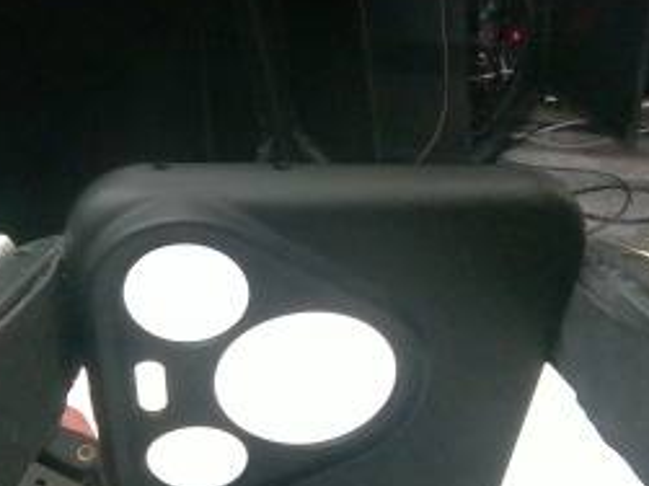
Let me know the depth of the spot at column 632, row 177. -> 173.3 cm, roughly.
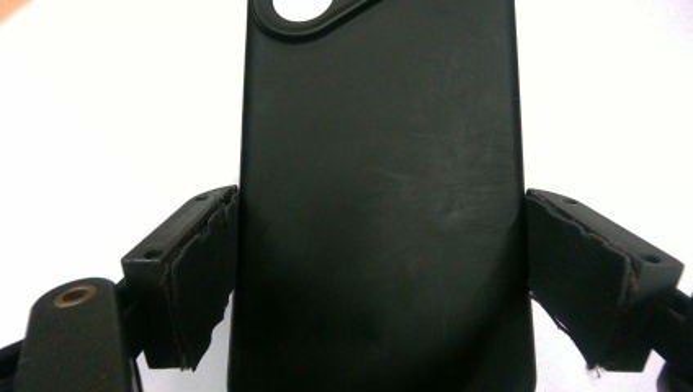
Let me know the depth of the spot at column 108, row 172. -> 19.1 cm, roughly.
